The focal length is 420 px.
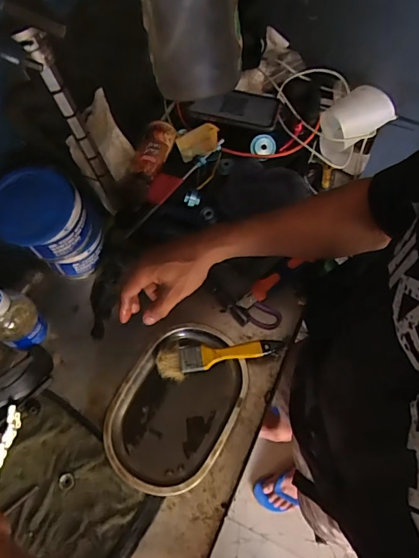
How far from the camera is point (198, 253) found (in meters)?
0.51

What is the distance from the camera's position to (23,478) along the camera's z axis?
557 mm

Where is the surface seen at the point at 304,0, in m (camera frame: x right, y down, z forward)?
(0.150, -0.437, 0.637)

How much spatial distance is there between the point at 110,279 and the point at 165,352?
138 mm

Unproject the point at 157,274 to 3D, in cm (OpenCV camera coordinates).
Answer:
(-6.4, -0.6, 51.3)

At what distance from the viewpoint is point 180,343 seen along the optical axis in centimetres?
61.6

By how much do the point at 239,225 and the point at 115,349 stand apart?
279 millimetres

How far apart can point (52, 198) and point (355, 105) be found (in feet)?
1.68

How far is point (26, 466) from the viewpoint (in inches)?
22.11

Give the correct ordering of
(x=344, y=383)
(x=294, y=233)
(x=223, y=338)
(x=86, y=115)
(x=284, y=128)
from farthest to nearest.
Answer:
(x=284, y=128)
(x=223, y=338)
(x=86, y=115)
(x=294, y=233)
(x=344, y=383)

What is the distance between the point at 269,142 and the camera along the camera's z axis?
671 mm

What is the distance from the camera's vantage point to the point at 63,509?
0.55 metres

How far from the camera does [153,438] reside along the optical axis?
1279mm

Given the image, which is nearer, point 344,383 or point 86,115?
point 344,383

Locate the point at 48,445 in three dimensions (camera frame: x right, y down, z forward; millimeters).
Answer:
(-217, 224, 573)

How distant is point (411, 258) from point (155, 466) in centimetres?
113.9

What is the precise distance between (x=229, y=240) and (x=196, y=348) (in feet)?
0.59

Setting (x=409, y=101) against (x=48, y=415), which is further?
(x=409, y=101)

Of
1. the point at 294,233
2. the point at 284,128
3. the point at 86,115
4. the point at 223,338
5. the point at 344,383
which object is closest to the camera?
the point at 344,383

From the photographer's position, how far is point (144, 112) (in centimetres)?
64.5

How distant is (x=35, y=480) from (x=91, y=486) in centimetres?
7.6

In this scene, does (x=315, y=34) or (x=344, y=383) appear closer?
(x=344, y=383)

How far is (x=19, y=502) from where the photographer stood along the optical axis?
54.3 centimetres
